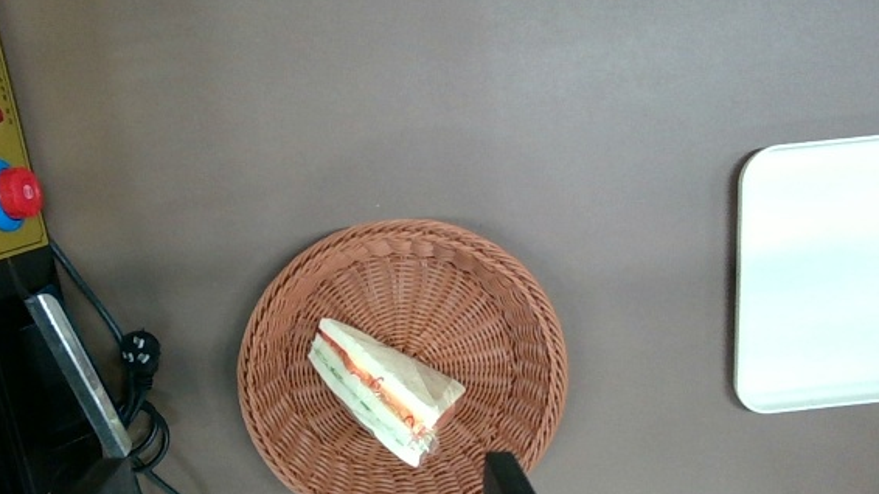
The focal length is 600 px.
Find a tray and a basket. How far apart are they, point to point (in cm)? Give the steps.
Tray: at (816, 271), depth: about 57.4 cm
Basket: at (489, 303), depth: about 56.2 cm
Gap in the image plane: about 31.8 cm
Depth gap = 57.4 - 56.2 = 1.2 cm
Straight-line distance = sqrt(gap in the image plane^2 + depth gap^2) = sqrt(31.8^2 + 1.2^2) = 31.8 cm
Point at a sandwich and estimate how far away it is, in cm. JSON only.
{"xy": [385, 390], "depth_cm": 49.4}
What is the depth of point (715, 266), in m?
0.576
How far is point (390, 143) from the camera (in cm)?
54.7
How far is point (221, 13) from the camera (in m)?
0.521
